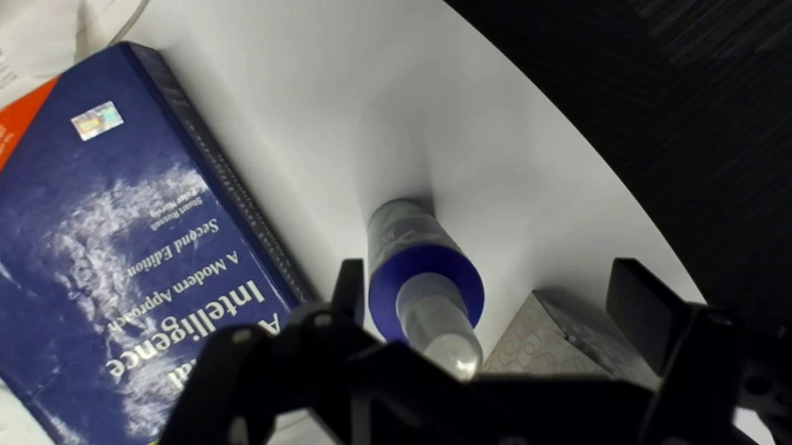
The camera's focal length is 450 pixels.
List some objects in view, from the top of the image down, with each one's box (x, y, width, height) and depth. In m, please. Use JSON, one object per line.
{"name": "blue book", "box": [0, 43, 313, 402], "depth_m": 0.275}
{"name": "clear bottle", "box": [368, 200, 116, 179], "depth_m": 0.174}
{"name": "patterned cardboard box", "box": [483, 291, 175, 97], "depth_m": 0.297}

